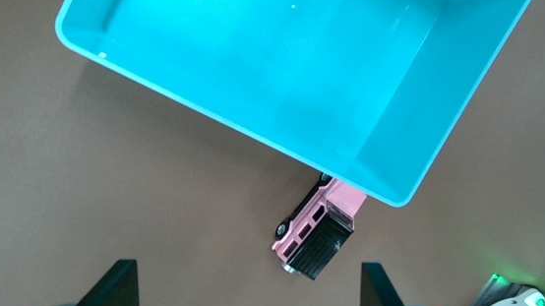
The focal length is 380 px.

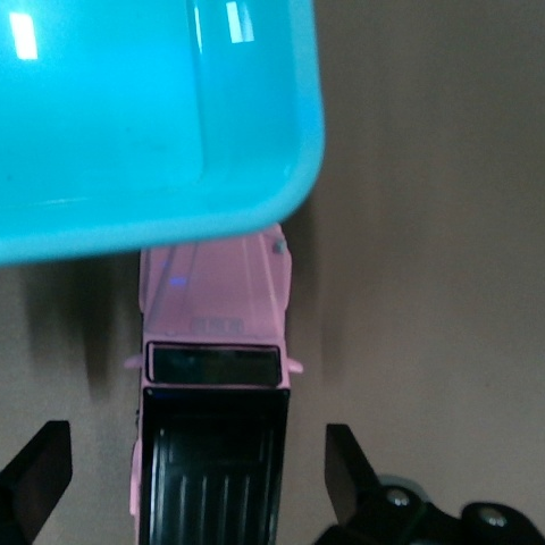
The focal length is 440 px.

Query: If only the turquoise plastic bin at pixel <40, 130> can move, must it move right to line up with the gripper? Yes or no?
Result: yes
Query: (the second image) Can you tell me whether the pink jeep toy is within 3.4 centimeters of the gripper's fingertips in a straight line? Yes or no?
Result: no
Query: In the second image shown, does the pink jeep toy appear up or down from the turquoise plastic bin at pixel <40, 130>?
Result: down
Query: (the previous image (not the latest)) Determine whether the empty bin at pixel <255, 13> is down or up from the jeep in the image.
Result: up
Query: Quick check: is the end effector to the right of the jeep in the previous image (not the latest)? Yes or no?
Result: no
